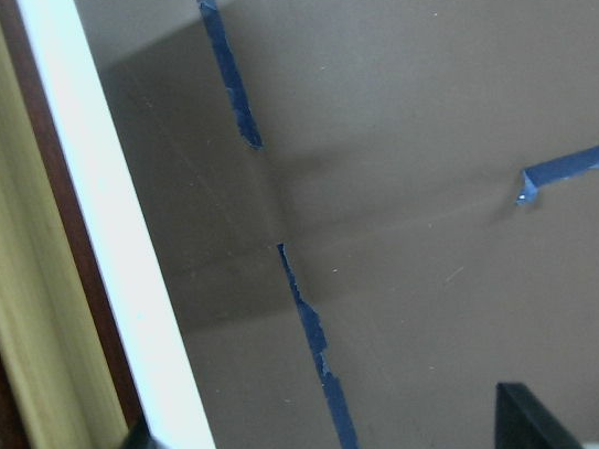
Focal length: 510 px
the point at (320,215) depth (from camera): 26 centimetres
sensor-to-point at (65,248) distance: 16 centimetres
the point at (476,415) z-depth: 25 centimetres
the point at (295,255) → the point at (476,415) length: 12 centimetres
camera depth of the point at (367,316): 26 centimetres
